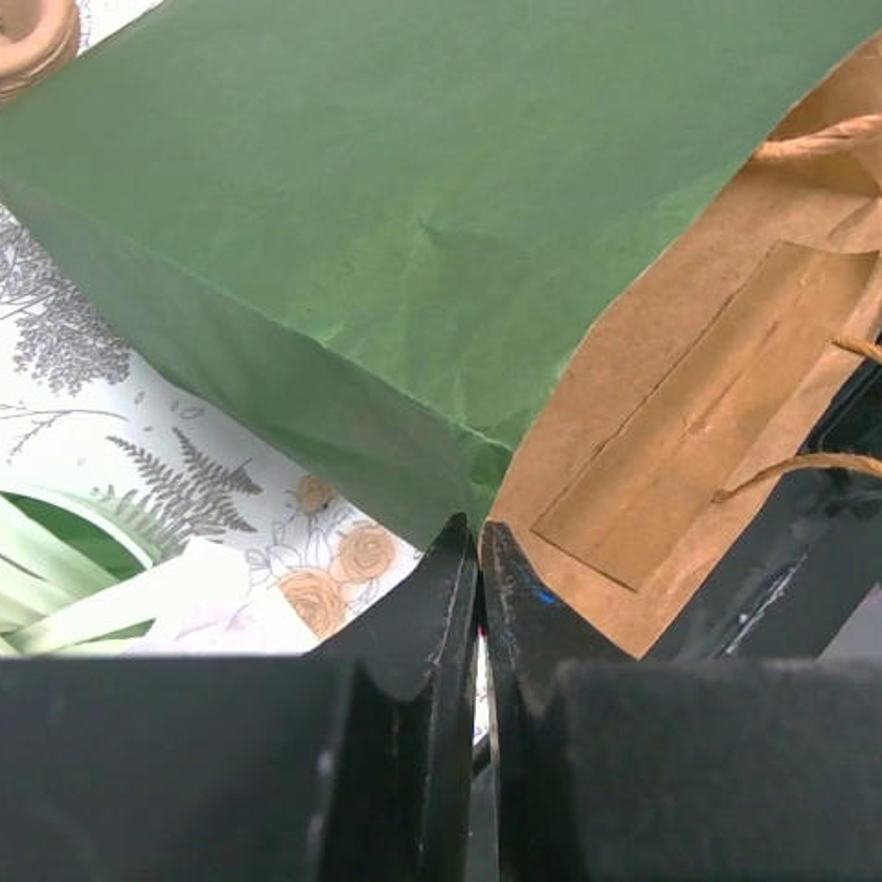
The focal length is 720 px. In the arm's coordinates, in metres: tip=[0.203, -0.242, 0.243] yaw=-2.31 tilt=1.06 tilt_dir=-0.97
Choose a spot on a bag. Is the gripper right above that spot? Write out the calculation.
Bag: pixel (712, 368)
Where the gripper would land: (310, 542)
Offset right in the picture ≈ 0.112 m
Offset up in the picture ≈ 0.061 m
Picture right, in the arm's axes = (cos(yaw), sin(yaw)) = (cos(-2.31), sin(-2.31)) = (-0.674, -0.739)
Picture up, in the arm's axes = (-sin(yaw), cos(yaw)) = (0.739, -0.674)
Move = offset right × picture right + offset up × picture up = 0.112 × (-0.674, -0.739) + 0.061 × (0.739, -0.674) = (-0.030, -0.124) m
Goal = tip + move = (0.203, -0.242) + (-0.030, -0.124) = (0.173, -0.366) m
Length of the move = √((-0.030)² + (-0.124)²) = 0.128 m
Lined up (within 0.02 m)? 0.128 ≥ 0.02, so no
